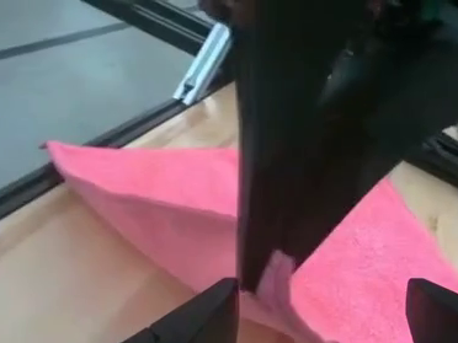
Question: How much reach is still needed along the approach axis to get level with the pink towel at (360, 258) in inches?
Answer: 6.9 inches

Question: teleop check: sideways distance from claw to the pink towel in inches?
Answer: 1.7 inches to the right

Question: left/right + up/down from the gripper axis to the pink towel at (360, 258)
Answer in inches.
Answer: 1.7 inches to the right, then 2.9 inches down

